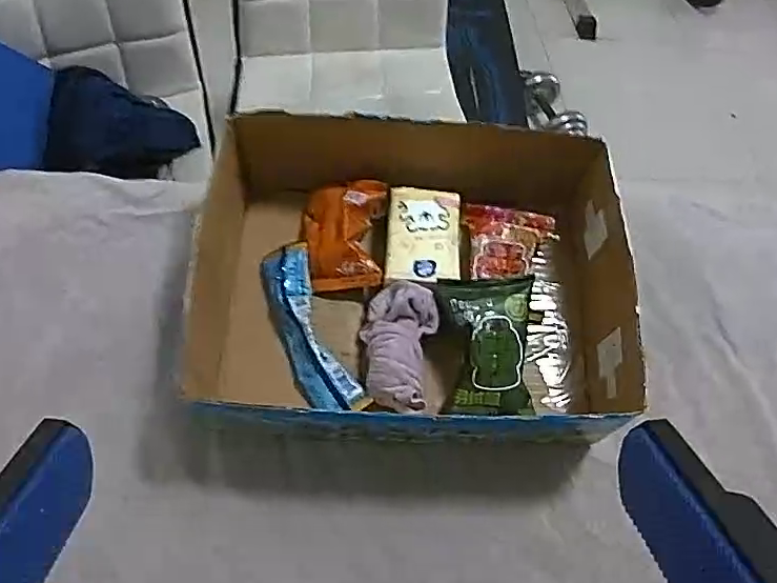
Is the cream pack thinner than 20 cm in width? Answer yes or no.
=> Yes
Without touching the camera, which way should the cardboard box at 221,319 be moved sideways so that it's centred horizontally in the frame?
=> Right
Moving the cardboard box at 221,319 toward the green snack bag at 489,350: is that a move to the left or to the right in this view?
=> Right
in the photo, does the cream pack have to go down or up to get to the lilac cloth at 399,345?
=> Down
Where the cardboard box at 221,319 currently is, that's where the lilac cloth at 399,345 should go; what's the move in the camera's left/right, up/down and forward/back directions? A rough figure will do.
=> Left by 15 cm, up by 2 cm, forward by 3 cm
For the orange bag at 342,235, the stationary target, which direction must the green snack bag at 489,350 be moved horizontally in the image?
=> Left
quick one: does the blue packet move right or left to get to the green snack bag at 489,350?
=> Right
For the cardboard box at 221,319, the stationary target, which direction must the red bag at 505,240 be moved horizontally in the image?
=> Left
